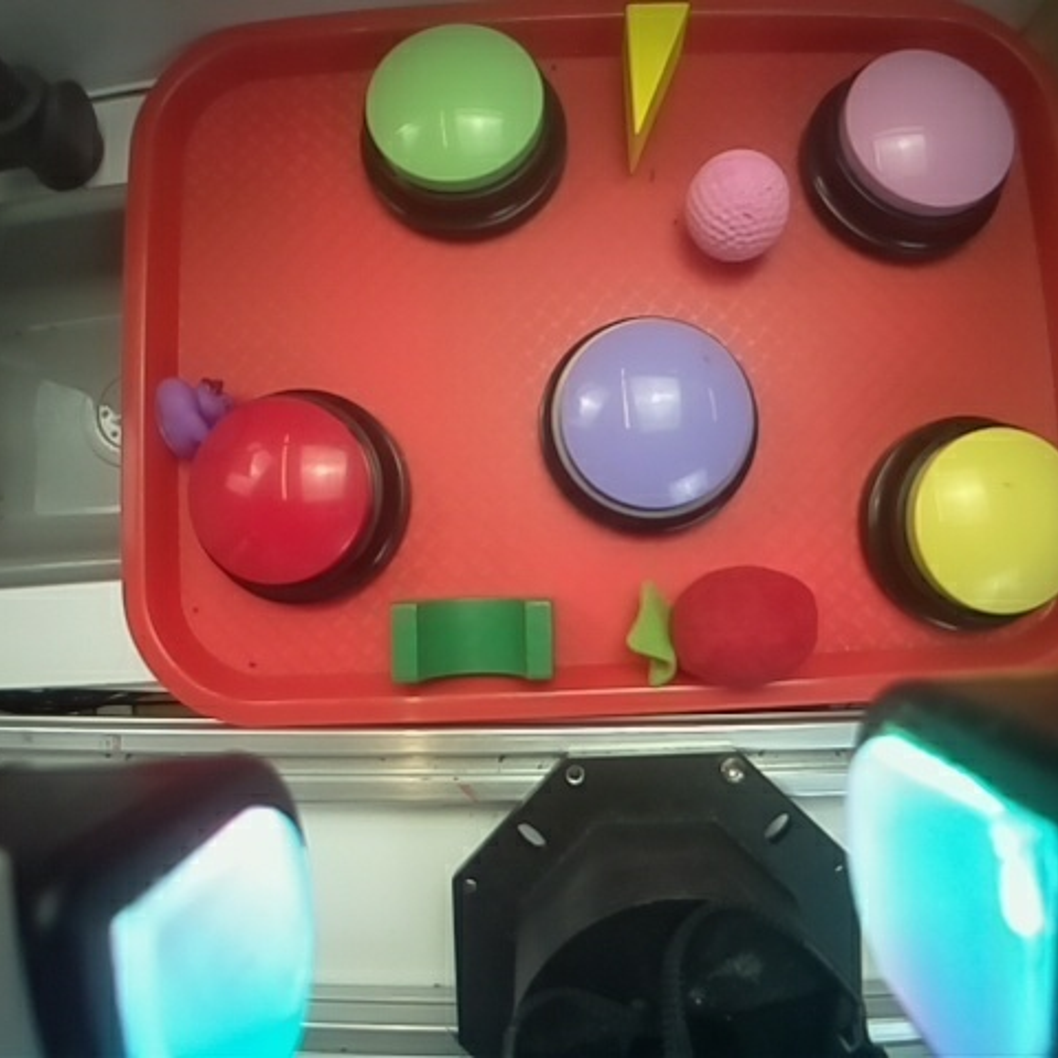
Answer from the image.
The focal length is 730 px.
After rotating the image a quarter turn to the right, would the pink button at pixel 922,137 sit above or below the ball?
below
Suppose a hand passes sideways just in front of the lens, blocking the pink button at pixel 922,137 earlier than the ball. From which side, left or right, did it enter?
right
